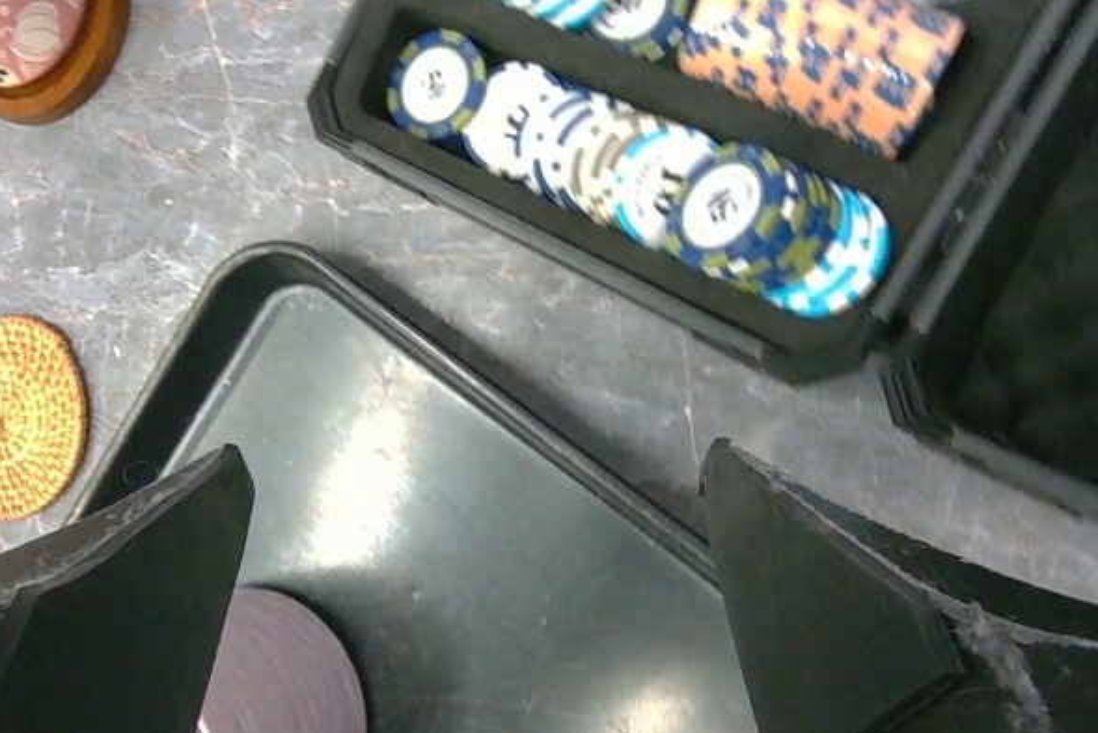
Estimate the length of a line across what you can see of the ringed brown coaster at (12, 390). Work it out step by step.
Actual size ~ 9.9 cm
Opposite edges: (9, 316), (9, 519)
Size in pixels = 519 - 316 = 203 px
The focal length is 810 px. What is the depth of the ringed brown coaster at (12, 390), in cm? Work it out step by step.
Depth = focal length * actual size / size in pixels = 810 * 9.9 / 203 = 39.5 cm
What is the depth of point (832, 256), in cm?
22.9
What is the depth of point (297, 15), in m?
0.356
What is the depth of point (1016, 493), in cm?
26.3
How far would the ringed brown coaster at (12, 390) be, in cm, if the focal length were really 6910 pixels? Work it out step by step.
Depth = focal length * actual size / size in pixels = 6910 * 9.9 / 203 = 337.0 cm
